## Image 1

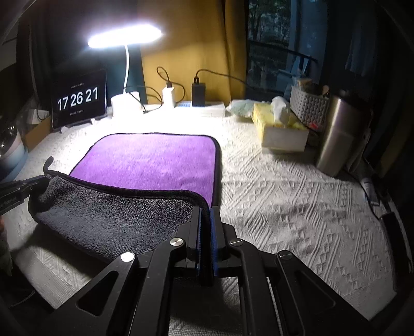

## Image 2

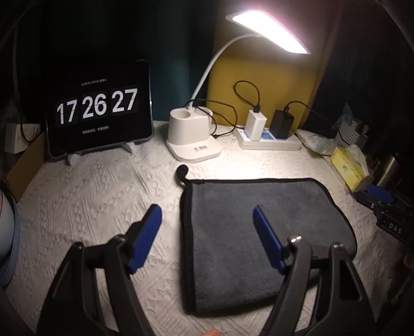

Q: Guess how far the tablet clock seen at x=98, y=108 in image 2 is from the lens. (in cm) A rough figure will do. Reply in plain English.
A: 25 cm or so.
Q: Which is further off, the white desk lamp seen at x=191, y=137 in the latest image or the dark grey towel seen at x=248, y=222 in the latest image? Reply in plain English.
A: The white desk lamp is more distant.
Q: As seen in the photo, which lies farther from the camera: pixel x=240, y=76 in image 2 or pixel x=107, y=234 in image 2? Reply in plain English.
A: Pixel x=240, y=76 in image 2 is more distant.
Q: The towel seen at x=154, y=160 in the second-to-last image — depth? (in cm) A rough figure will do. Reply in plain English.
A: Estimated at 28 cm.
